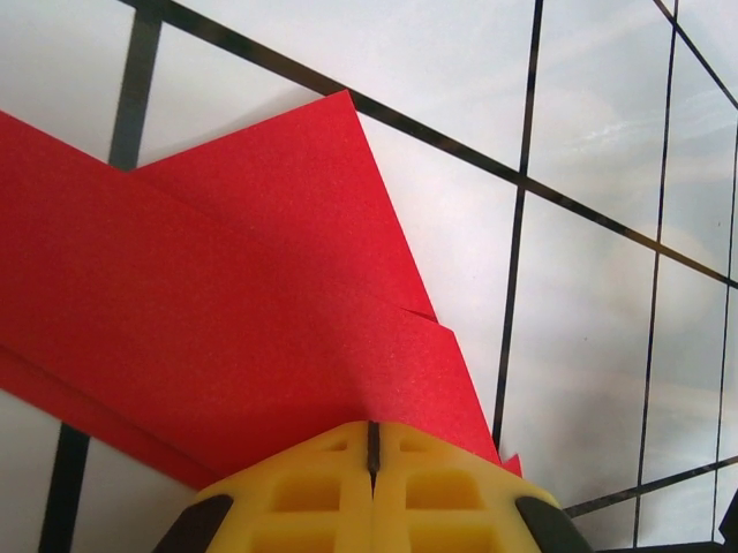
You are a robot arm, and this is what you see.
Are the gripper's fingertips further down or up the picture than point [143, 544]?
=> Up
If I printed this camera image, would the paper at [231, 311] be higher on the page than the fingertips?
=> Yes
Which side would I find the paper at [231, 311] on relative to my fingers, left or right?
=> Left
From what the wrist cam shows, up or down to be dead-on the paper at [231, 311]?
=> Up
